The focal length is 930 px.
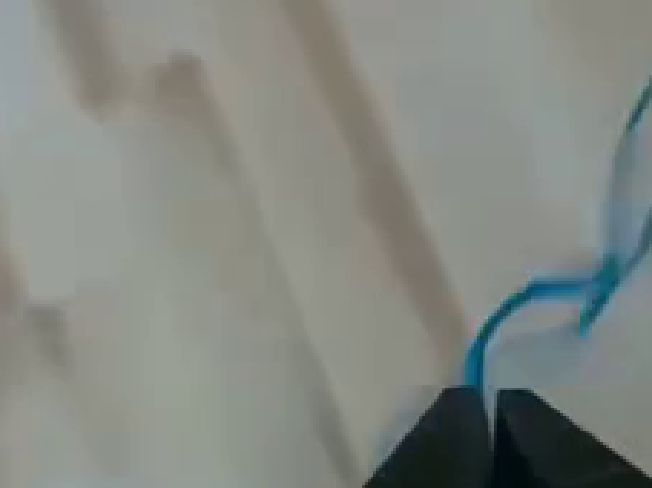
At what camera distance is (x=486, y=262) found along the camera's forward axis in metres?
0.22

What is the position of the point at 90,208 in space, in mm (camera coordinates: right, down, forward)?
(-70, -11, 286)

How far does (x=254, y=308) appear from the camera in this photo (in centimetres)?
25.6

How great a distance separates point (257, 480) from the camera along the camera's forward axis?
25.3 cm

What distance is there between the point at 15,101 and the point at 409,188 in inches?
5.51

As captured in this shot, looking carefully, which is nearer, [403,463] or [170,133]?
[403,463]

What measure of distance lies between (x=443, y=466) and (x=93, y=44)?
9.27 inches

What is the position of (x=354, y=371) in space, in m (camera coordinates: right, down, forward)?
(0.008, 0.033, 0.240)

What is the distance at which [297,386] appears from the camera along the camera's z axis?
9.77 inches

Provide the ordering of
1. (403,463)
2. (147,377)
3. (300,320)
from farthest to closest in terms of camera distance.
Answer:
(147,377), (300,320), (403,463)

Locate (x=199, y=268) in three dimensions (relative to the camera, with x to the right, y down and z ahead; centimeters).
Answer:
(-3.5, 0.7, 26.6)

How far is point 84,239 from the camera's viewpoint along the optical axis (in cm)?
28.6

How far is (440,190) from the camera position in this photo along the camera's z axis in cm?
23.1

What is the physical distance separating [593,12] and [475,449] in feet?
0.51

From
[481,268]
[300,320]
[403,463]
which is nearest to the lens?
[403,463]

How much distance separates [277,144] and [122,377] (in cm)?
8.3

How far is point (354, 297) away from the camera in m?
0.24

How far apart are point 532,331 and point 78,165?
14.9 centimetres

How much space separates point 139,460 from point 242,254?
0.07 metres

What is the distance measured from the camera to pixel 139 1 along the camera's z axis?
0.921ft

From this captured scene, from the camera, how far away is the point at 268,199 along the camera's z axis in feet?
0.84
